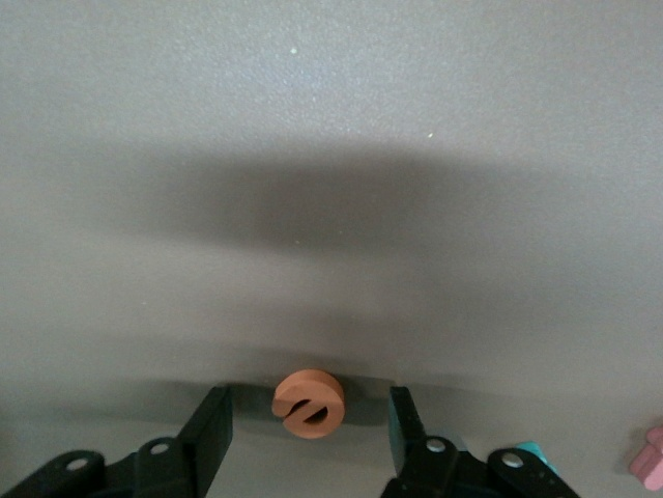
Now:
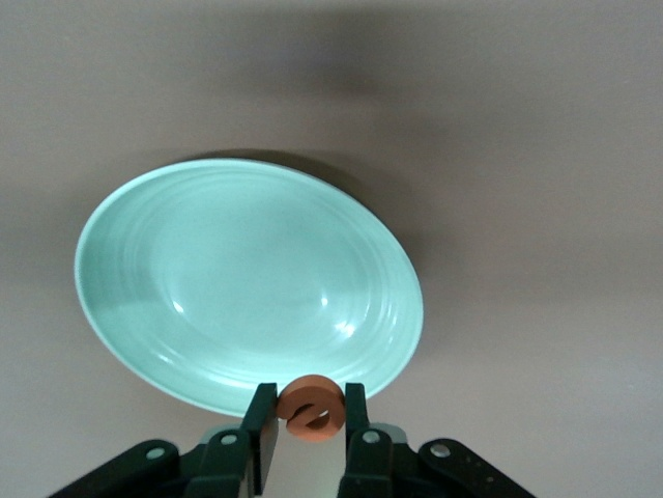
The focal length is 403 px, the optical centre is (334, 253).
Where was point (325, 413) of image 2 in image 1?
moved
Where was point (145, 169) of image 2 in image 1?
out of view
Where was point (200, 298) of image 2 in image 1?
out of view
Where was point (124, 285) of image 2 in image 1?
out of view
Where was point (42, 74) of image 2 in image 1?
out of view
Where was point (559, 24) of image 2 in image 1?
[35, 236]
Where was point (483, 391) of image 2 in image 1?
out of view
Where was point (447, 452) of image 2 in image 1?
on the gripper
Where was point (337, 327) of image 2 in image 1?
out of view
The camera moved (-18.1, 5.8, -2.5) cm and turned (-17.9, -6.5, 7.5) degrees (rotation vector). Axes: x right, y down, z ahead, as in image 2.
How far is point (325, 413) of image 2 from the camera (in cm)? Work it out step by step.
Same point in image 1: it moved, so can't triangulate
Estimated depth: about 15.3 cm
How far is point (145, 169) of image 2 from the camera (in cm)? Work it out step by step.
Same point in image 1: out of view, so can't triangulate
Estimated depth: about 20.7 cm
